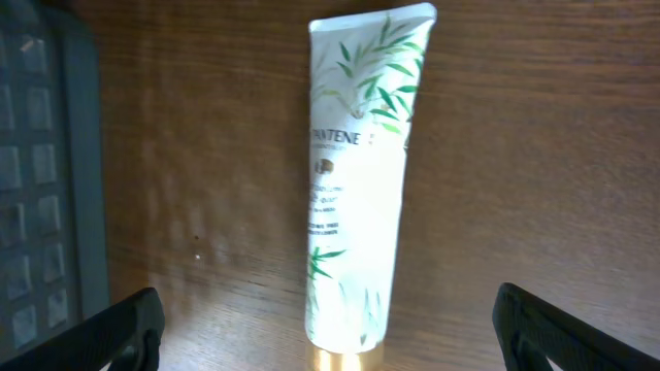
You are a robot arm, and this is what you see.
[INFO] the tube at (369,44) ahead of fingertips along the gripper's axis (millimetres): 113
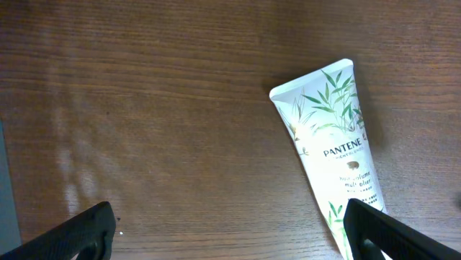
[INFO] the tube at (315,100) ahead of fingertips along the gripper's axis (millimetres): 120
